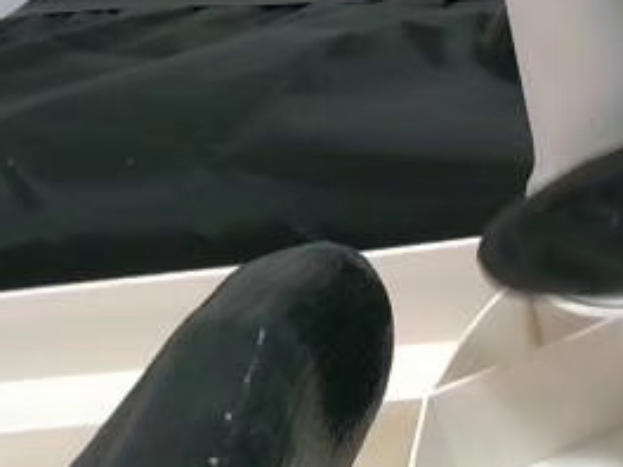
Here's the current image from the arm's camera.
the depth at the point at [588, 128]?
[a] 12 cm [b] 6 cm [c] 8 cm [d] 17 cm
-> [d] 17 cm
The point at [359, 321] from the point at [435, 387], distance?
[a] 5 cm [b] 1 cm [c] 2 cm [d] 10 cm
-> [d] 10 cm
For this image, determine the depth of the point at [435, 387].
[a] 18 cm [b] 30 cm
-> [a] 18 cm
